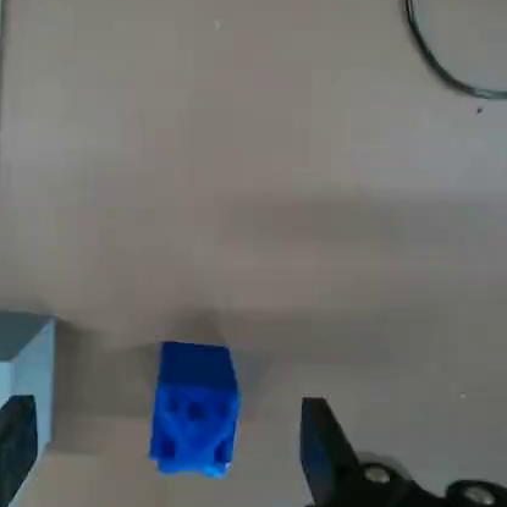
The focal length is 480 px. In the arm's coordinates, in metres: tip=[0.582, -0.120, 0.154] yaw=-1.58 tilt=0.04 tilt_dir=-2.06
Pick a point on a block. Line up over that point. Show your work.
Block: at (198, 397)
Where the gripper would land: (179, 294)
Error right in the image ~ 0.011 m
Error up in the image ~ -0.038 m
Image right, in the arm's axes = (cos(yaw), sin(yaw)) = (cos(-1.58), sin(-1.58)) = (-0.009, -1.000)
Image up, in the arm's axes = (-sin(yaw), cos(yaw)) = (1.000, -0.009)
Move = error right * image right + error up * image up = 0.011 * (-0.009, -1.000) + (-0.038) * (1.000, -0.009) = (-0.038, -0.011) m
Goal = tip + move = (0.582, -0.120) + (-0.038, -0.011) = (0.544, -0.131) m
Length of the move = sqrt((-0.038)**2 + (-0.011)**2) = 0.040 m
Already lined up (within 0.02 m)? 0.040 >= 0.02, so no
